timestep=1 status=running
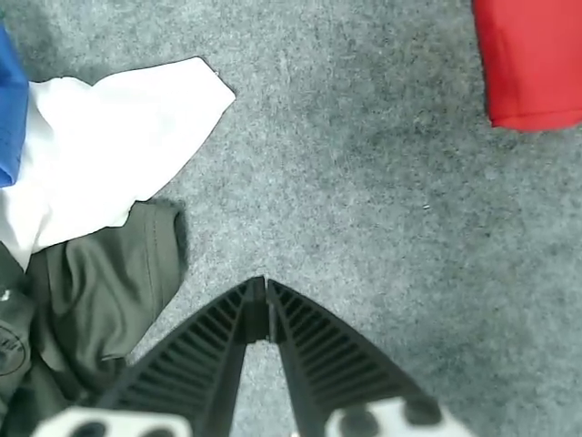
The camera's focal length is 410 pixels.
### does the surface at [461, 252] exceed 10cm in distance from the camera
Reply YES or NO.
YES

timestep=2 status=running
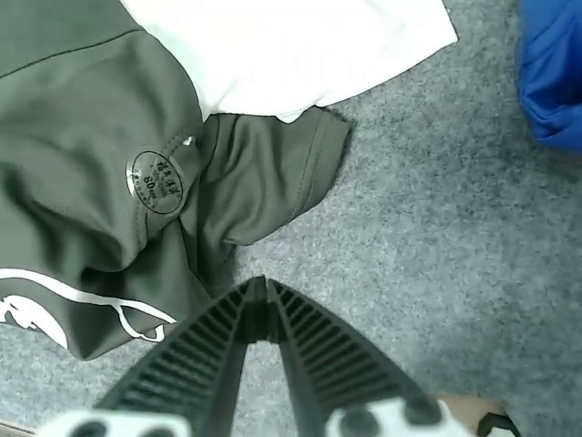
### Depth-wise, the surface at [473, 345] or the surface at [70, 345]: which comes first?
The closer one is the surface at [70, 345].

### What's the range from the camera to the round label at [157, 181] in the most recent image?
Approximately 19.6cm.

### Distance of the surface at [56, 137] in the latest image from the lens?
Around 18.8cm.

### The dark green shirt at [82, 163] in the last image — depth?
Close to 19.0cm.

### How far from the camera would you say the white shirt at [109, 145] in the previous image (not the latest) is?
Looks like 22.0cm.

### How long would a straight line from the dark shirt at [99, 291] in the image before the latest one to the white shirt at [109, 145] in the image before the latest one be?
About 8.1cm.

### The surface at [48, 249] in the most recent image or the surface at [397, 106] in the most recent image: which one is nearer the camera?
The surface at [48, 249] in the most recent image, I think.

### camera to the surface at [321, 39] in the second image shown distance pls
Around 21.1cm.

